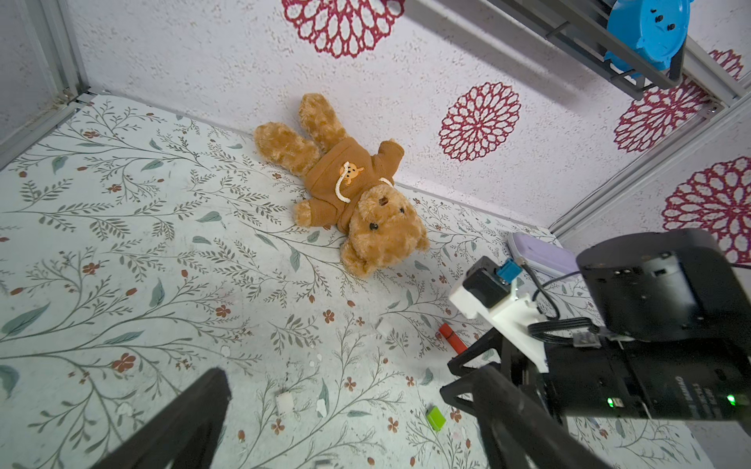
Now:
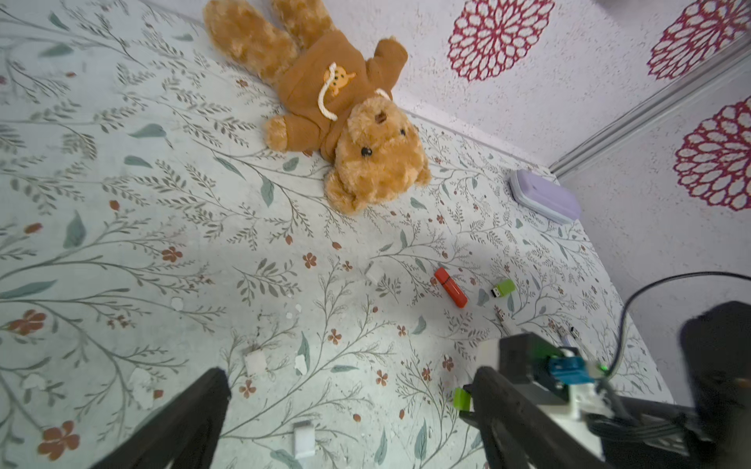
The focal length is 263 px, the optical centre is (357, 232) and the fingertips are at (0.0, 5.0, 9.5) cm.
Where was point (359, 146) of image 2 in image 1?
[367, 222]
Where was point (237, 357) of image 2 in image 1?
[270, 397]
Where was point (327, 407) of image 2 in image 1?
[344, 449]
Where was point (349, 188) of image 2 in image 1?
[360, 255]
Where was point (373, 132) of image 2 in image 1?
[378, 212]
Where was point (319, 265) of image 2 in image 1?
[336, 321]
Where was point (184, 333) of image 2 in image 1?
[230, 376]
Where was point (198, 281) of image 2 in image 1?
[242, 333]
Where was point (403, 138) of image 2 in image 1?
[402, 215]
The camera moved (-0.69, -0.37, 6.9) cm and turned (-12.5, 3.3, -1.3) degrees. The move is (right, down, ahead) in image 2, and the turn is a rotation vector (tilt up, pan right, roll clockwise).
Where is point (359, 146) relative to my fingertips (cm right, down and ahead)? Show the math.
Match in image 1: (367, 222)
Lens distortion: small, but non-square pixels can throw off triangulation
Estimated depth: about 30.8 cm
Right of the camera: about 0.2 cm
Down from the camera: about -9.5 cm
Offset = (right, down, depth) - fingertips = (0.2, -9.5, 30.8) - (0.0, 5.0, 9.5) = (0.2, -14.5, 21.3) cm
Is that point where the fingertips would close? no
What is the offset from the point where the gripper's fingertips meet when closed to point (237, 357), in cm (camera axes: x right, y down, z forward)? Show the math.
Match in image 1: (270, 397)
Lens distortion: small, but non-square pixels can throw off triangulation
Estimated depth: about 22.4 cm
Right of the camera: about -10.2 cm
Down from the camera: about 9.9 cm
Offset = (right, down, depth) - fingertips = (-10.2, 9.9, 22.4) - (0.0, 5.0, 9.5) = (-10.2, 4.9, 12.9) cm
Is that point where the fingertips would close? no
